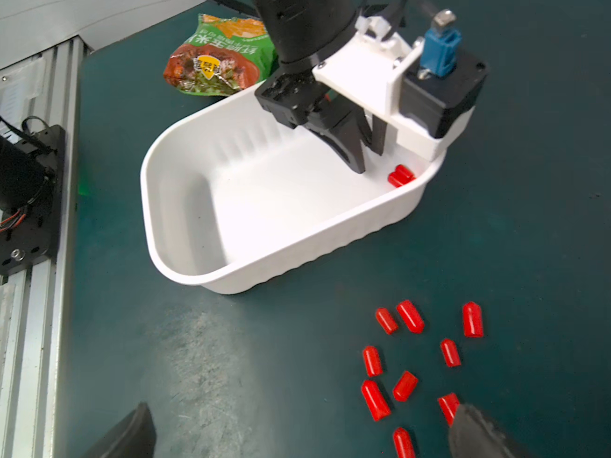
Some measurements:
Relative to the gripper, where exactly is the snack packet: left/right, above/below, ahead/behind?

90 millimetres to the left, 108 millimetres up, 357 millimetres forward

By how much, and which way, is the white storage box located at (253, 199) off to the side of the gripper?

49 millimetres to the left

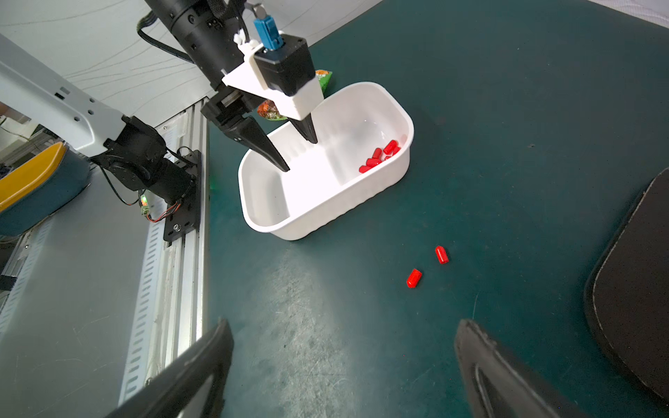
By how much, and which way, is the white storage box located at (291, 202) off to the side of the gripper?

81 millimetres to the left

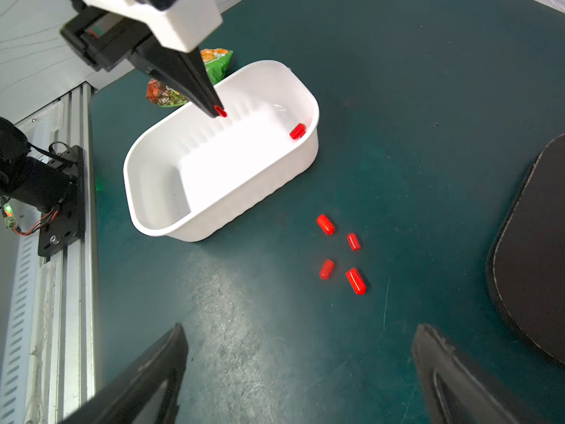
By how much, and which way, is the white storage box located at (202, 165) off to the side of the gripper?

150 millimetres to the left

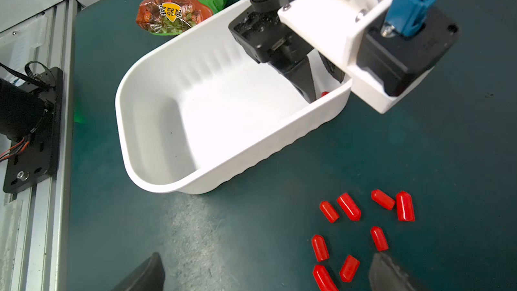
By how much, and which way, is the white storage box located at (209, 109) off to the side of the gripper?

74 millimetres to the left

